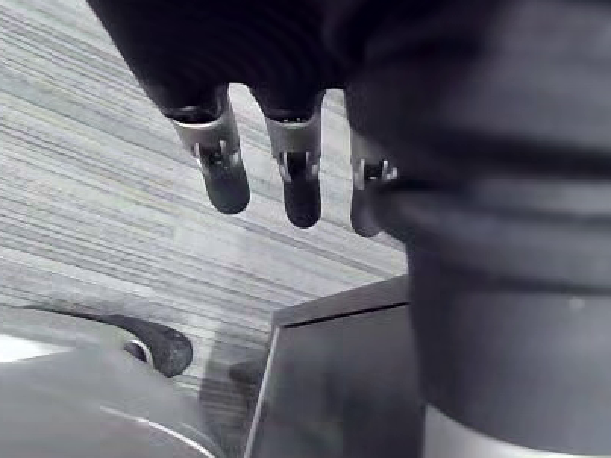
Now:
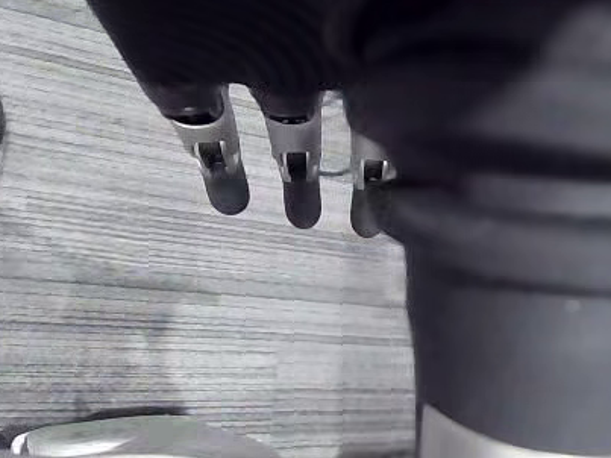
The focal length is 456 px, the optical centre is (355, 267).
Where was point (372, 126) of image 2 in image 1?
on the gripper
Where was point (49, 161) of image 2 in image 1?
out of view
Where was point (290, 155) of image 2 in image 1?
on the gripper
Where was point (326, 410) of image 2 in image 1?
[216, 264]
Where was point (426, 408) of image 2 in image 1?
on the gripper
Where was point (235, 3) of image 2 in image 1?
on the gripper
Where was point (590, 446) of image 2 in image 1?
on the gripper
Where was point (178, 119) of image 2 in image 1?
on the gripper
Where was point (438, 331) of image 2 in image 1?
on the gripper
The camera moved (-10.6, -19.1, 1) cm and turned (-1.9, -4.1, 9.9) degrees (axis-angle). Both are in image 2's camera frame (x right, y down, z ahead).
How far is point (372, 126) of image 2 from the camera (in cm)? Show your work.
Match in image 1: it moves with the camera, so can't triangulate
Depth ≈ 6.5 cm
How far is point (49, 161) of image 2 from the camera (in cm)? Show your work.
Match in image 1: out of view, so can't triangulate
Depth ≈ 53.8 cm
